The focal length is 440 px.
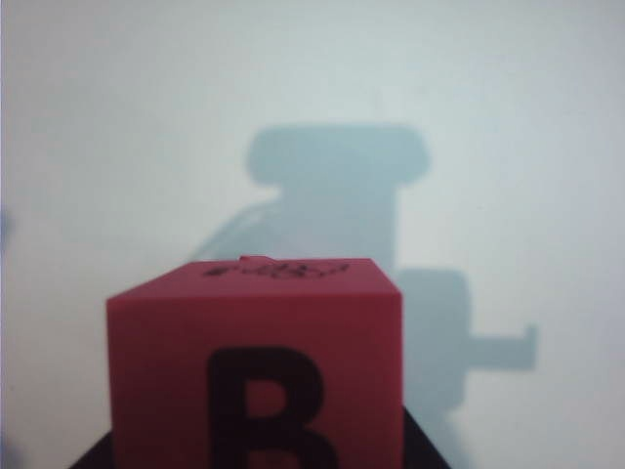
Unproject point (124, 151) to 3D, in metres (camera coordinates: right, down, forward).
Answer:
(-0.098, -0.041, 0.226)

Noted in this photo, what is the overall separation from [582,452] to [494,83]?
0.18 meters

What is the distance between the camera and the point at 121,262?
0.22 meters

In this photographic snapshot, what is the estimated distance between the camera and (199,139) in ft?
0.74

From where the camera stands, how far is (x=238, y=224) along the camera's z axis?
0.22 m

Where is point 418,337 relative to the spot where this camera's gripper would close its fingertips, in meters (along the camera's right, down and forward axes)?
(0.057, 0.013, 0.117)

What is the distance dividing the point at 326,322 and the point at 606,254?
0.19 meters

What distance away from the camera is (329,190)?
219mm

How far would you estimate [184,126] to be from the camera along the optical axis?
22.5cm

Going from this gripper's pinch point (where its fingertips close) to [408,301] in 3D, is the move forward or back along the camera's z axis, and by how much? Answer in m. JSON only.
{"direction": "forward", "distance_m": 0.118}

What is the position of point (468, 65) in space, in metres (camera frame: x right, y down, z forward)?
(0.074, -0.082, 0.219)

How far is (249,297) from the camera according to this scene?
72mm

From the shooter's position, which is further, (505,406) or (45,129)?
(45,129)

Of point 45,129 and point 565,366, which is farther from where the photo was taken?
point 45,129

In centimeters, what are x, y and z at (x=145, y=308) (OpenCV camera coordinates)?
(-2.8, 1.2, 7.3)

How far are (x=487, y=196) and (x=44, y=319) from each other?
0.23 meters

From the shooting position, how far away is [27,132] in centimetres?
23.0

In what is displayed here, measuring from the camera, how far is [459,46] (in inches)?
8.64

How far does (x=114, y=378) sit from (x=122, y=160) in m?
0.18

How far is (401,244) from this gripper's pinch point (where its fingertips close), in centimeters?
13.3

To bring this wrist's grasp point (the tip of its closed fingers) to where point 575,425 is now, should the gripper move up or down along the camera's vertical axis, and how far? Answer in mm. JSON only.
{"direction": "down", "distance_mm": 52}

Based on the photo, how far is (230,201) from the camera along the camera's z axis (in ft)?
0.73

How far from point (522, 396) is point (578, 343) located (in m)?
0.04

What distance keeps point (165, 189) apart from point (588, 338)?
0.22 metres
